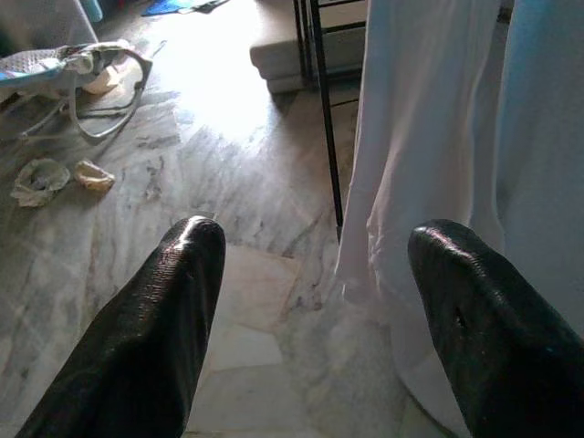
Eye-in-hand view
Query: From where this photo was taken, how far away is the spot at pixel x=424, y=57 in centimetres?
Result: 29.5
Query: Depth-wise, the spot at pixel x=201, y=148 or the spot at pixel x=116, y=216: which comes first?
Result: spot at pixel x=116, y=216
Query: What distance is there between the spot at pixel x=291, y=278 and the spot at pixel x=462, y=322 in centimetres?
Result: 83.1
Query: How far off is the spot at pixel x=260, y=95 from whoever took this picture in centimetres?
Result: 146.4
